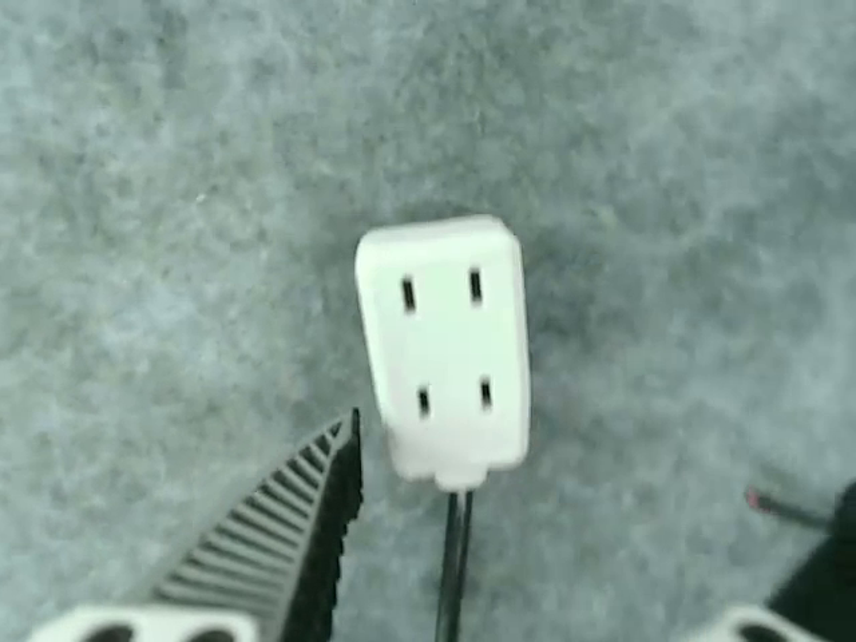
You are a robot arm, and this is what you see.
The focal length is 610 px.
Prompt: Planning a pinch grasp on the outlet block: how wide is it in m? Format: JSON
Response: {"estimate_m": 0.03}

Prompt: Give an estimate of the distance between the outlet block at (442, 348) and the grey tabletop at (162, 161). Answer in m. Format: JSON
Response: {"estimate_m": 0.06}

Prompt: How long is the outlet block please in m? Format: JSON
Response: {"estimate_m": 0.05}

